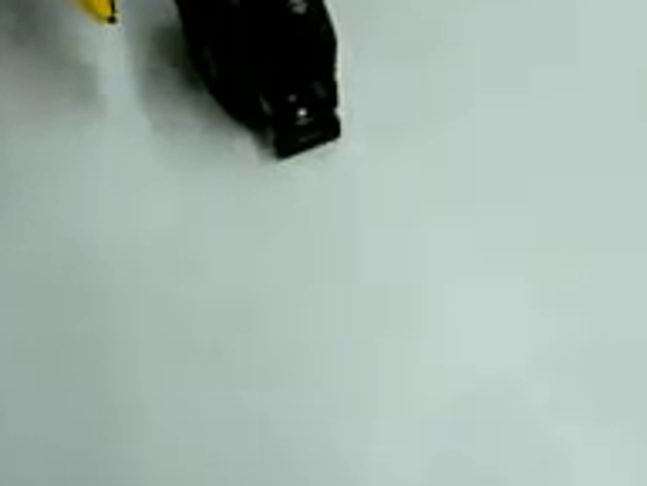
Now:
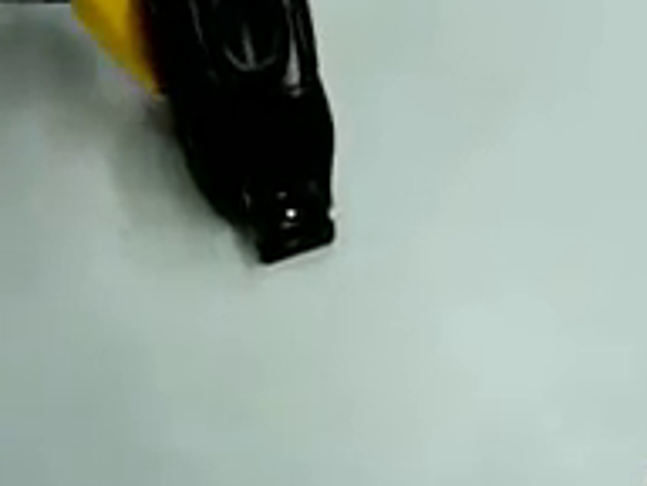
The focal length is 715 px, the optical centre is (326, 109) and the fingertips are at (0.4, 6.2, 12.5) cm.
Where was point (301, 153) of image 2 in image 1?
[309, 60]
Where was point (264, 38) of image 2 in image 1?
out of view
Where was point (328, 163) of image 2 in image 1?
[332, 70]
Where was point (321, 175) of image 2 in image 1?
[325, 78]
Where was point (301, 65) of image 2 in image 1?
out of view
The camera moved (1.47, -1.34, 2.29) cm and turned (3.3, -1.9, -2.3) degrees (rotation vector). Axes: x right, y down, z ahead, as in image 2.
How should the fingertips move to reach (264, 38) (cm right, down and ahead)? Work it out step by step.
Same point in image 1: out of view, so can't triangulate
Depth ≈ 21.6 cm
Right of the camera = (x - centre x) * depth / focal length = (264 - 326) * 21.6 / 715 = -1.9 cm
Down from the camera = (y - centre y) * depth / focal length = (38 - 109) * 21.6 / 715 = -2.1 cm
Offset = (right, down, depth) - fingertips = (-1.9, -2.1, 21.6) - (0.4, 6.2, 12.5) = (-2.3, -8.3, 9.1) cm
Is that point where the fingertips would close? no
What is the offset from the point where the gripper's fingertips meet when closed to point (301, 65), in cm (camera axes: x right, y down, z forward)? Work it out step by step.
Same point in image 1: out of view, so can't triangulate
Depth ≈ 22.1 cm
Right of the camera = (x - centre x) * depth / focal length = (301 - 326) * 22.1 / 715 = -0.8 cm
Down from the camera = (y - centre y) * depth / focal length = (65 - 109) * 22.1 / 715 = -1.4 cm
Offset = (right, down, depth) - fingertips = (-0.8, -1.4, 22.1) - (0.4, 6.2, 12.5) = (-1.2, -7.6, 9.6) cm
Is that point where the fingertips would close? no
